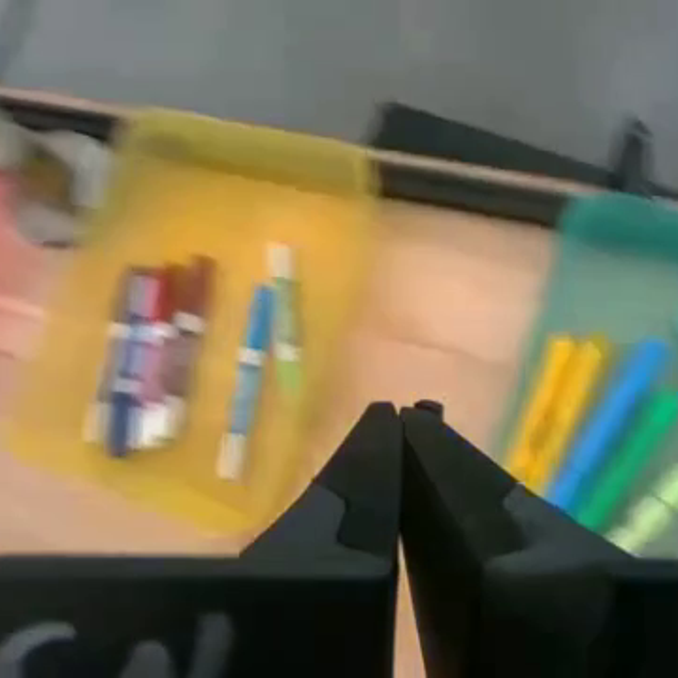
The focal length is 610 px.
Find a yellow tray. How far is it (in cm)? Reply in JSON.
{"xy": [225, 187], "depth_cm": 48.2}
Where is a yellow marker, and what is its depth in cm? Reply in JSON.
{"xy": [560, 347], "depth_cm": 38.2}
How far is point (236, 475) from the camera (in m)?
0.418
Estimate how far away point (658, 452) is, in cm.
35.4
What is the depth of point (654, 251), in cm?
37.2
